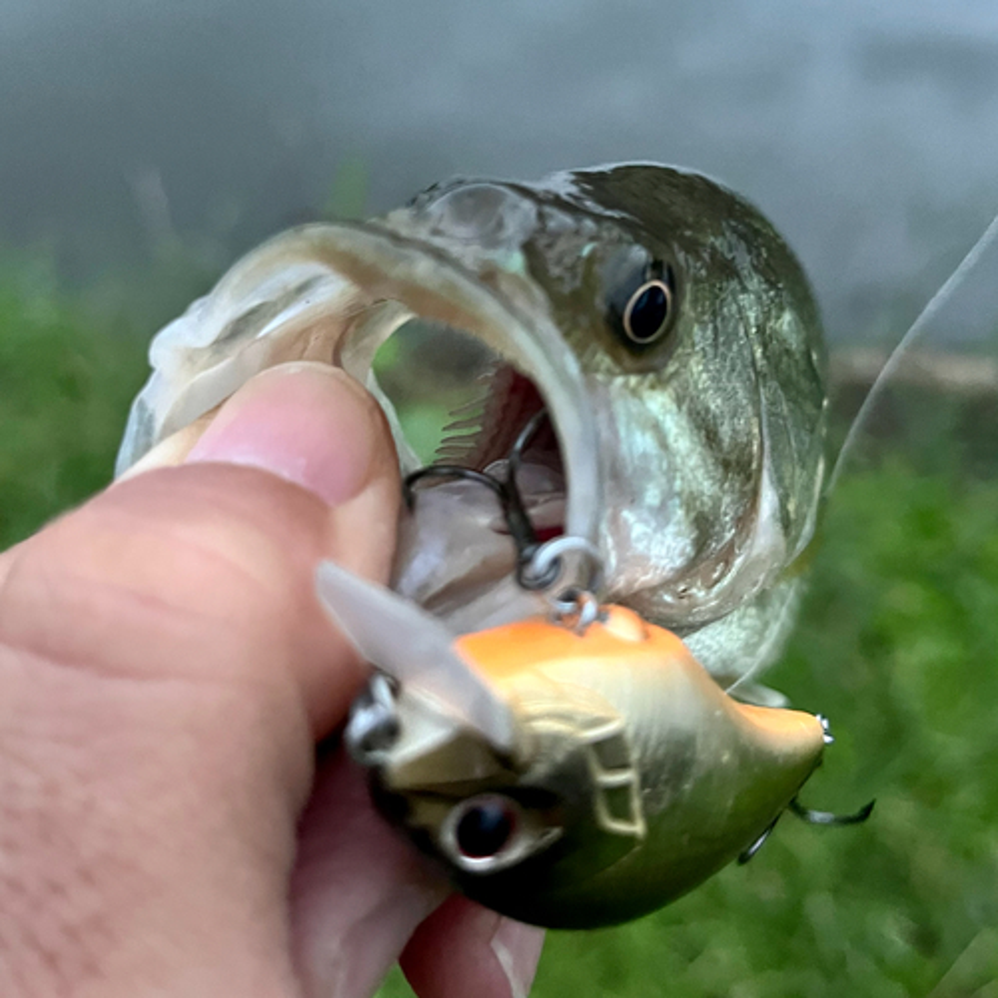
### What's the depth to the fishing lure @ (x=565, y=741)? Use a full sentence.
The z-distance from the camera to the fishing lure @ (x=565, y=741) is 13.3 cm.

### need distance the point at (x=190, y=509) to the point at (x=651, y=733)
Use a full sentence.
Between the point at (x=190, y=509) and the point at (x=651, y=733), the distance is 5.0 cm.

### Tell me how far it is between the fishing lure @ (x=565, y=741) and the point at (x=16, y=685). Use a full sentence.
In the real scene, the fishing lure @ (x=565, y=741) and the point at (x=16, y=685) are separated by 5.2 cm, point to point.

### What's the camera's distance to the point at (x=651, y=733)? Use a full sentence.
The point at (x=651, y=733) appears at a camera distance of 14.0 cm.

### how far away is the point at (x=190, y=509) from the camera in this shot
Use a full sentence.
The point at (x=190, y=509) has a depth from the camera of 14.8 cm.

